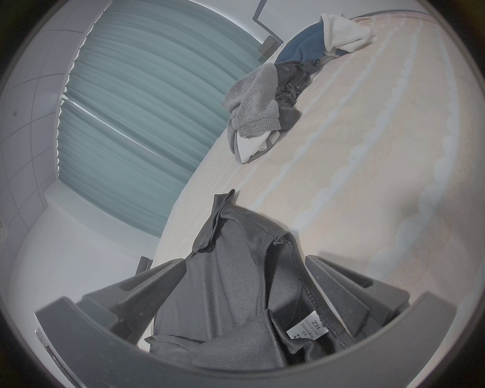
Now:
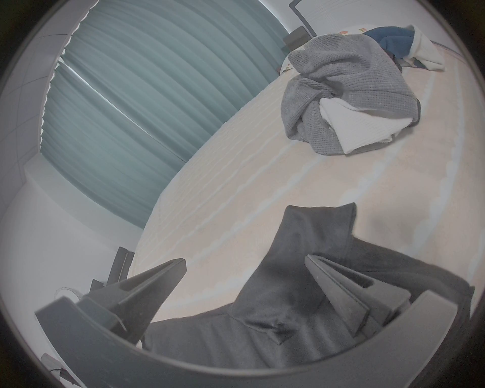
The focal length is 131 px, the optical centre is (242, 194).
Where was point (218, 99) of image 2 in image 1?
[210, 117]
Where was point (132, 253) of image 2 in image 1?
[151, 261]
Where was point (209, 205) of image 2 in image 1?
[197, 203]
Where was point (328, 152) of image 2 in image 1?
[241, 162]
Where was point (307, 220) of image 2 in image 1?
[217, 199]
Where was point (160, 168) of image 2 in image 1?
[170, 182]
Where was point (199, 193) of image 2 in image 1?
[194, 197]
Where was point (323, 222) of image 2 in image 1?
[221, 199]
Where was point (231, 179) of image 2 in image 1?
[208, 185]
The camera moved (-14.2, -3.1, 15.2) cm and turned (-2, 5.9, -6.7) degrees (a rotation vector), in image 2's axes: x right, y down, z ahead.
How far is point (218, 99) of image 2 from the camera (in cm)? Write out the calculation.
Same point in image 1: (210, 117)
Lens distortion: too large to triangulate
Depth ≈ 102.3 cm
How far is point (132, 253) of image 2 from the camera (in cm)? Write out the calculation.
Same point in image 1: (151, 261)
Lens distortion: too large to triangulate
Depth ≈ 159.2 cm
